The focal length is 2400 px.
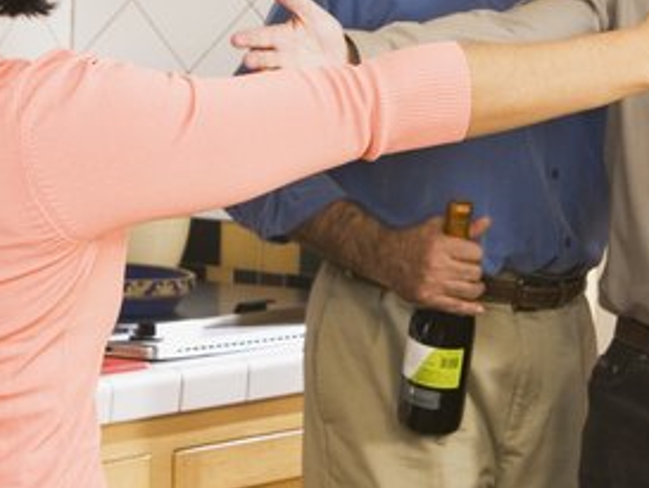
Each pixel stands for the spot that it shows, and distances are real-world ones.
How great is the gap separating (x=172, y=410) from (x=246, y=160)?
67.9 inches

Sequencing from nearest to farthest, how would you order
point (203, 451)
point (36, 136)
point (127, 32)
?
1. point (36, 136)
2. point (203, 451)
3. point (127, 32)

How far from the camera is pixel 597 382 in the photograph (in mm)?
3123

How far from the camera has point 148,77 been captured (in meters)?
1.90

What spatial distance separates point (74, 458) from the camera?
202 cm

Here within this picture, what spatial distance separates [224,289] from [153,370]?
2.31 ft

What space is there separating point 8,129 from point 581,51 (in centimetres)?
60

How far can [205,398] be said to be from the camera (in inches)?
144

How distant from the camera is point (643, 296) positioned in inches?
120

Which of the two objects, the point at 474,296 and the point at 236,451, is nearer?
the point at 474,296

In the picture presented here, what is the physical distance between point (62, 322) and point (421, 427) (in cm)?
126

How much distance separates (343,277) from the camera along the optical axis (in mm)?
3249

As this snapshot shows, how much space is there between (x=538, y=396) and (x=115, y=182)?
56.6 inches

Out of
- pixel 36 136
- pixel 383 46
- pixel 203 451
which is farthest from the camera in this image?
pixel 203 451

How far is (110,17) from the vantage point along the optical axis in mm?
4498

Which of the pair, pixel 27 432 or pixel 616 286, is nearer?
pixel 27 432

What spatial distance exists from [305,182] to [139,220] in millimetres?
1275

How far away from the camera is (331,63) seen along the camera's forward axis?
8.34ft

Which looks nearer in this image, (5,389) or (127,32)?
(5,389)

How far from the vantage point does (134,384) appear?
3539 mm

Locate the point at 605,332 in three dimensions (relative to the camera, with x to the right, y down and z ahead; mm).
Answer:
(713, 224, 6075)

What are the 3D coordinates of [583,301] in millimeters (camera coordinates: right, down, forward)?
(360, 79, 3320)

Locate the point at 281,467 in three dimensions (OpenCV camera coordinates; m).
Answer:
(-0.07, 0.35, 3.81)
